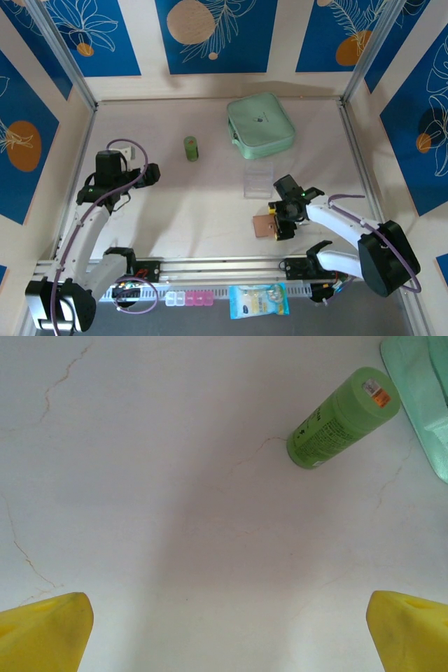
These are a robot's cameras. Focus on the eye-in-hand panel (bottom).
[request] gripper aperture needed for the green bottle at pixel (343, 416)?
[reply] 4.6cm.
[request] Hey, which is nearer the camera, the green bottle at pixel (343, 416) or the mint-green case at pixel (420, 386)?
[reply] The green bottle.
